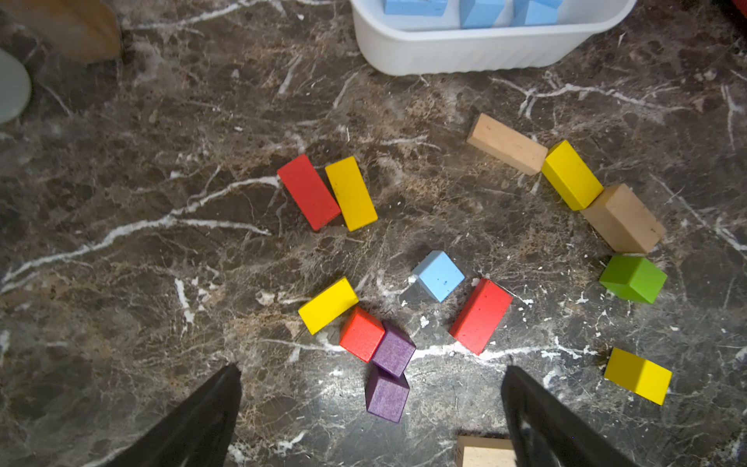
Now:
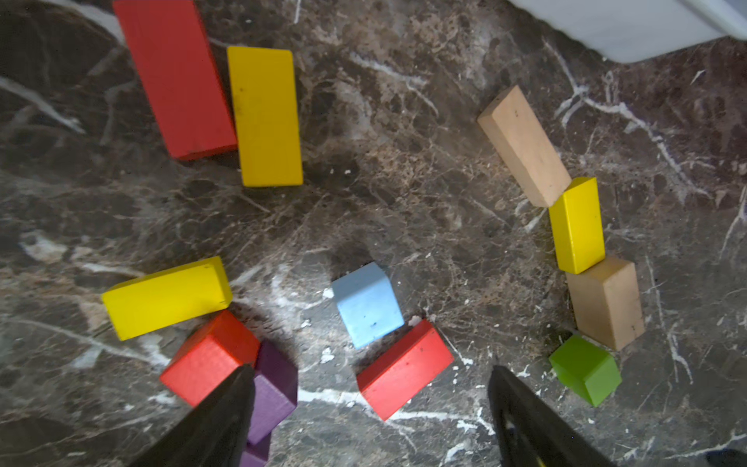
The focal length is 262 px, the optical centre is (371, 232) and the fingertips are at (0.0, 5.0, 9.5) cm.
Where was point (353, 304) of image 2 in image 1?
[429, 272]
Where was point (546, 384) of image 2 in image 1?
[608, 304]
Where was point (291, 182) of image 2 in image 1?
[371, 220]
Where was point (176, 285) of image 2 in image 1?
[330, 295]
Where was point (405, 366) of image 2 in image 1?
[478, 311]
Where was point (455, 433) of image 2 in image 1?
[543, 362]
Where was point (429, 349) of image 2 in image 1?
[491, 295]
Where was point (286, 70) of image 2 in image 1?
[353, 165]
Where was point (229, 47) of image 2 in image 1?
[325, 167]
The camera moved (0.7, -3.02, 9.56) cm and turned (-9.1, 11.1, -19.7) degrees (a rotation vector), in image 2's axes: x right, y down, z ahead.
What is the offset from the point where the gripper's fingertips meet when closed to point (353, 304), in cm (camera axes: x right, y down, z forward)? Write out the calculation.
Same point in image 1: (429, 272)
Lens distortion: small
Corrected for the turn = (429, 272) rotated by (9.1, -11.1, 19.7) degrees = (368, 238)
Parallax in y = 238 - 304 = -66 px
Pixels from centre = 238 - 232 = 6 px
Depth = (focal length * move down - pixels from centre * move ahead) / parallax = (262 * (-3.02) - 6 * 9.56) / (-66) = (-791.24 - 57.36) / (-66) = -848.6 / (-66) = 12.9 cm
Right of the camera ≈ -0.8 cm
Down from the camera ≈ 3.3 cm
From the fingertips = (right, down, depth) - fingertips = (-0.8, 3.3, 12.9) - (0.0, 5.0, 9.5) = (-0.8, -1.7, 3.4) cm
Is that point where the fingertips would close? no
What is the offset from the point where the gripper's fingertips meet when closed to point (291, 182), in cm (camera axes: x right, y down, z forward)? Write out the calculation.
Same point in image 1: (371, 220)
Lens distortion: small
Corrected for the turn = (371, 220) rotated by (9.1, -11.1, 19.7) degrees = (332, 170)
Parallax in x = 332 - 291 = 41 px
Pixels from centre = 332 - 371 = -39 px
Depth = (focal length * move right - pixels from centre * move ahead) / parallax = (262 * 0.7 - (-39) * 9.56) / 41 = (183.4 - (-372.84)) / 41 = 556.24 / 41 = 13.6 cm
Right of the camera ≈ -4.2 cm
Down from the camera ≈ -2.4 cm
From the fingertips = (right, down, depth) - fingertips = (-4.2, -2.4, 13.6) - (0.0, 5.0, 9.5) = (-4.2, -7.4, 4.1) cm
Is that point where the fingertips would close? no
